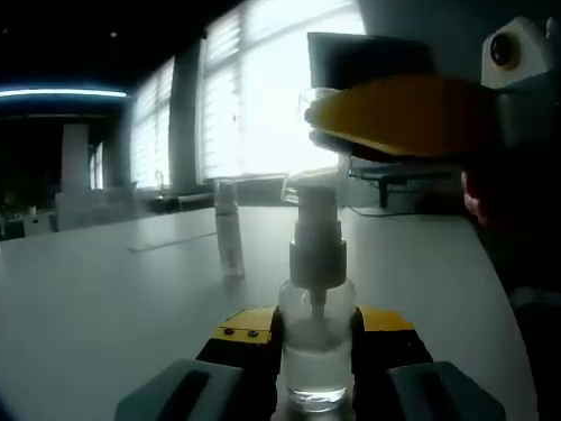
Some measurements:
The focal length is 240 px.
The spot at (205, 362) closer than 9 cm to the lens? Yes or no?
yes

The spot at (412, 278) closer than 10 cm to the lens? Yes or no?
no

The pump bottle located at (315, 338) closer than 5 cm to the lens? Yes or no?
no

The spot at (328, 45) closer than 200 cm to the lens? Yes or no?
yes

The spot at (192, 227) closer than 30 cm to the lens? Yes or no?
no

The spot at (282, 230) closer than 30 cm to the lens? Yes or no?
no

